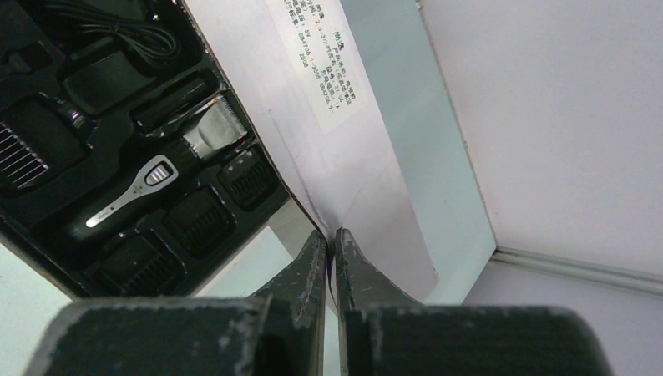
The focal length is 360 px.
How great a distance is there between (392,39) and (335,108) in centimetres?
44.0

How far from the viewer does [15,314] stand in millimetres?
277

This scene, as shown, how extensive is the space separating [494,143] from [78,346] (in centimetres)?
69.9

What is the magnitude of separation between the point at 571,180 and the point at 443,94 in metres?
0.256

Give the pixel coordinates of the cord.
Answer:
[118,28]

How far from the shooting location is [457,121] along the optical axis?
652 mm

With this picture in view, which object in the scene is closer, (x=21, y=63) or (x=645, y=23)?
(x=21, y=63)

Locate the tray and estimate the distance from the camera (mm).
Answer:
(37, 210), 243 mm

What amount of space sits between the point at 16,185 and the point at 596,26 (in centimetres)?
61.7

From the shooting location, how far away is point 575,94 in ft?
1.682

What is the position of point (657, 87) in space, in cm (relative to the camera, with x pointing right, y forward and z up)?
(41.0, 44.8, 12.7)

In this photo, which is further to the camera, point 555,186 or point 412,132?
point 555,186

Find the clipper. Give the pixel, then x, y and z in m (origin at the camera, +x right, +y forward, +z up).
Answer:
(137,192), at (-0.155, 0.285, -0.004)

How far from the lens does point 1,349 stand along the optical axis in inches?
10.73

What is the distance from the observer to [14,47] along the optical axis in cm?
23.2

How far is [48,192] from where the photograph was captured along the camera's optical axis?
247mm

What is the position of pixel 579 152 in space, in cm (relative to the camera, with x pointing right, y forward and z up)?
(39.1, 56.1, 5.6)

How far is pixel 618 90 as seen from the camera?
477 mm

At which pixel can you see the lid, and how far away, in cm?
[309, 133], 13.6 cm

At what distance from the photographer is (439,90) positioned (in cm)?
61.3

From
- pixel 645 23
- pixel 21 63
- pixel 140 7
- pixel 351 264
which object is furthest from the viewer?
pixel 645 23
